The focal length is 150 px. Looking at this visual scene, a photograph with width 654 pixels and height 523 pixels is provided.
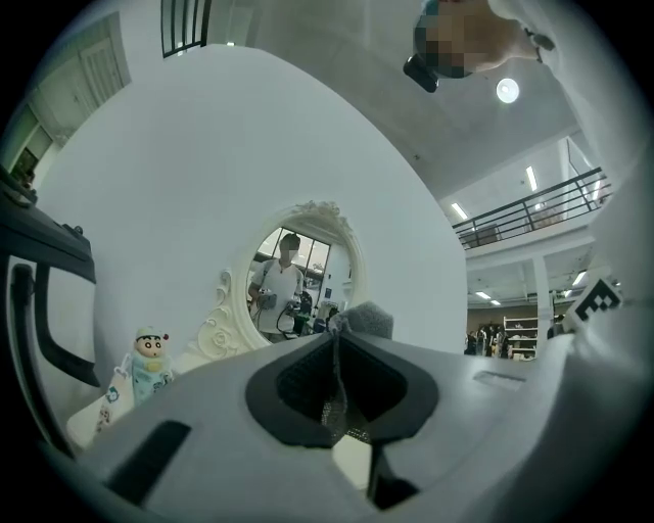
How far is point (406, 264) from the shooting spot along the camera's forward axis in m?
0.906

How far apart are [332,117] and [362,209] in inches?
32.63

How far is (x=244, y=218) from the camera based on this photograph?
0.542 m

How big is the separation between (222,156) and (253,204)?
0.979ft

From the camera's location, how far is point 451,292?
1164mm

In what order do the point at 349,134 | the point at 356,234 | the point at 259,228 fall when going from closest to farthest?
the point at 259,228 < the point at 356,234 < the point at 349,134

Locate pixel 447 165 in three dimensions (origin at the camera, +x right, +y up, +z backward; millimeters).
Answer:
(3442, 2767, -3514)

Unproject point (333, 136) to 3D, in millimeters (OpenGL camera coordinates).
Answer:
(21, 825, -875)

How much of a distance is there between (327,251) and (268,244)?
0.273m

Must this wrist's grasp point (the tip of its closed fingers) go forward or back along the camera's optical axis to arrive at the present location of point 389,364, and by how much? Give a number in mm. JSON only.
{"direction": "back", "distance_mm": 47}

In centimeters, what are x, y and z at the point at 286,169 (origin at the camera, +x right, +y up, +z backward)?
(-20.9, 43.2, -66.2)

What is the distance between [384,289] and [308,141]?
0.938 m

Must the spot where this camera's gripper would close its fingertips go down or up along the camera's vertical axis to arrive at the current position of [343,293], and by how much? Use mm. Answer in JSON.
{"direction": "down", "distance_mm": 110}

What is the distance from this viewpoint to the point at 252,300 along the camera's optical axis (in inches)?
21.21

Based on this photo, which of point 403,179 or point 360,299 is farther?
point 403,179

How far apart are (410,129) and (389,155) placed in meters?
3.693

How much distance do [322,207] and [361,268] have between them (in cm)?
33.2

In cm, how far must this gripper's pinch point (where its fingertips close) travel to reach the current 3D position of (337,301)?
61.0

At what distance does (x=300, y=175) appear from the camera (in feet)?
2.268

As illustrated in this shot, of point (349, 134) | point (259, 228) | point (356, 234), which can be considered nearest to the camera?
point (259, 228)

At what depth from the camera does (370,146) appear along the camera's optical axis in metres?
1.050

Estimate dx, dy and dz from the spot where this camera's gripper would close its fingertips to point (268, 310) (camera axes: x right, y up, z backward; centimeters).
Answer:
(-25.0, -14.4, -45.1)

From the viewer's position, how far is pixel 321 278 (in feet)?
2.282

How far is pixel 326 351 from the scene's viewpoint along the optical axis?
3.65 inches

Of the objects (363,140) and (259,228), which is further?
(363,140)

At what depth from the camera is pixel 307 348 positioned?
0.279 feet
